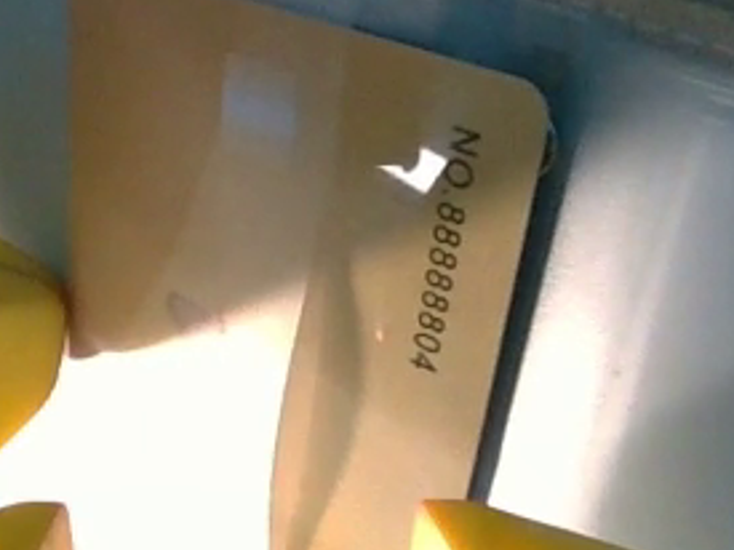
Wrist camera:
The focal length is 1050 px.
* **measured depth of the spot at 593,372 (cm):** 9.9
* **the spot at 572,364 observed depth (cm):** 10.0
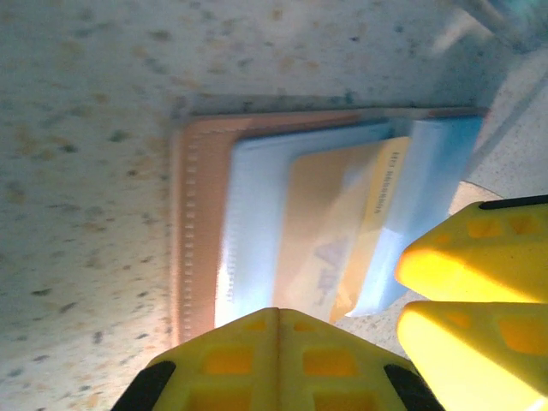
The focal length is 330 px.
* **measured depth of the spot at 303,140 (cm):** 9.4
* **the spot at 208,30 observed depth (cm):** 6.7
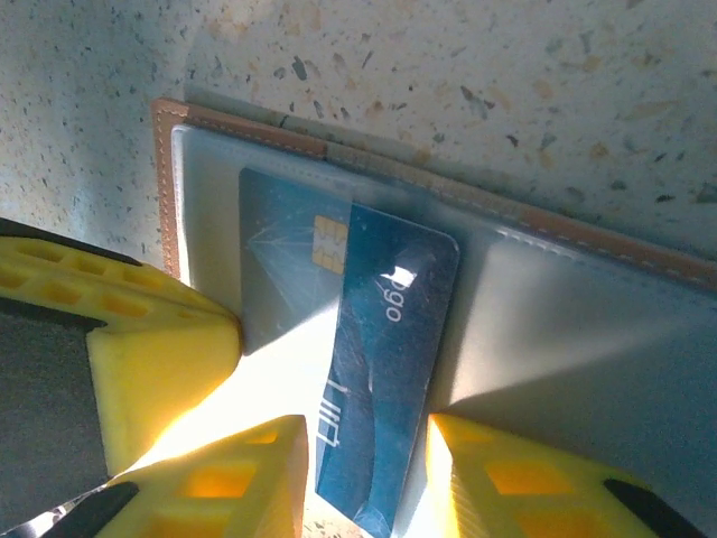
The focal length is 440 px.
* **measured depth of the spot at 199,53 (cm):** 10.9
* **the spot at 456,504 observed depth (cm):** 6.7
